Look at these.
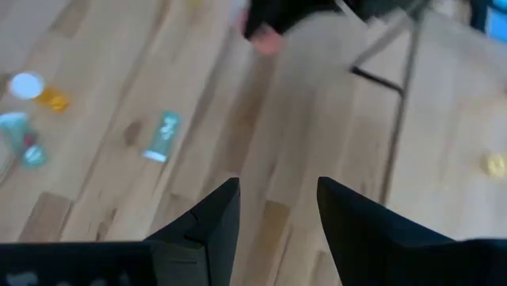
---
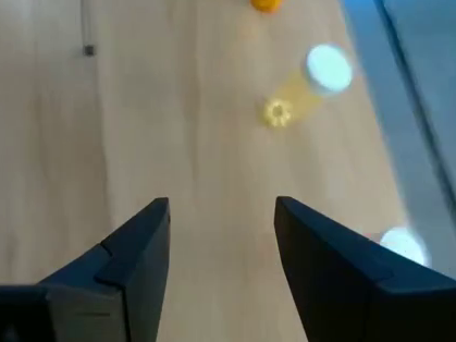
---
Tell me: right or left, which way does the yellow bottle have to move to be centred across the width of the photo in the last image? left
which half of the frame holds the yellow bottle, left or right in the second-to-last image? left
